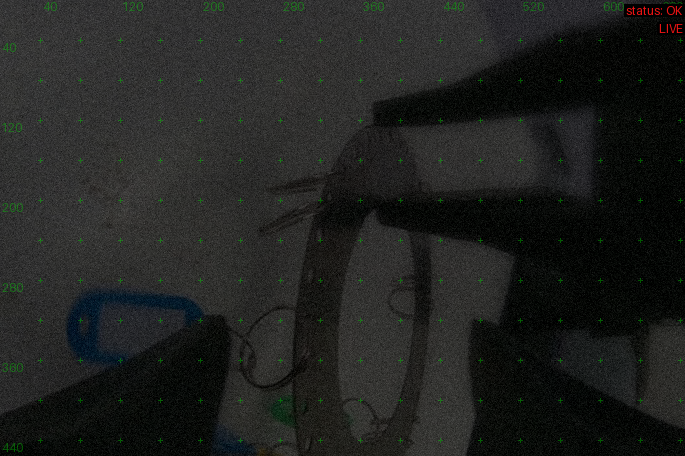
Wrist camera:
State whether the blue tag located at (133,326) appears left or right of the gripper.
left
